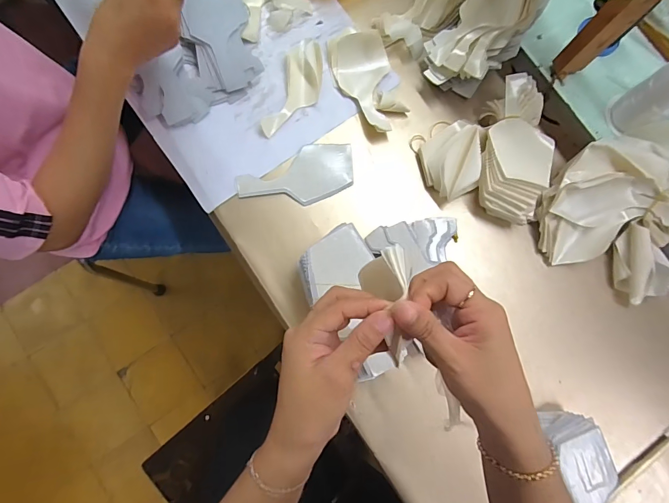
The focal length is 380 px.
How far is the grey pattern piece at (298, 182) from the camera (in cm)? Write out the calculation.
Endpoints: (238, 197), (352, 151)
Actual size ≈ 19.0 cm
Size in the image = √((352 - 238)² + (197 - 151)²) = 123 px
Depth = focal length × actual size / size in the image = 380 × 19.0 / 123 = 58.7 cm
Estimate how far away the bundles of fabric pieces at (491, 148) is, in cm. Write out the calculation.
Endpoints: (519, 73), (519, 224)
Actual size ≈ 23.1 cm
Size in the image = 224 - 73 = 151 px
Depth = focal length × actual size / size in the image = 380 × 23.1 / 151 = 58.1 cm
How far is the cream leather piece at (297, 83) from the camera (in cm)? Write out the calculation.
Endpoints: (307, 39), (268, 138)
Actual size ≈ 17.0 cm
Size in the image = √((307 - 268)² + (138 - 39)²) = 106 px
Depth = focal length × actual size / size in the image = 380 × 17.0 / 106 = 60.9 cm
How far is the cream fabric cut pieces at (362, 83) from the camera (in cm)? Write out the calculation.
Endpoints: (347, 29), (387, 132)
Actual size ≈ 17.7 cm
Size in the image = √((387 - 347)² + (132 - 29)²) = 110 px
Depth = focal length × actual size / size in the image = 380 × 17.7 / 110 = 61.1 cm
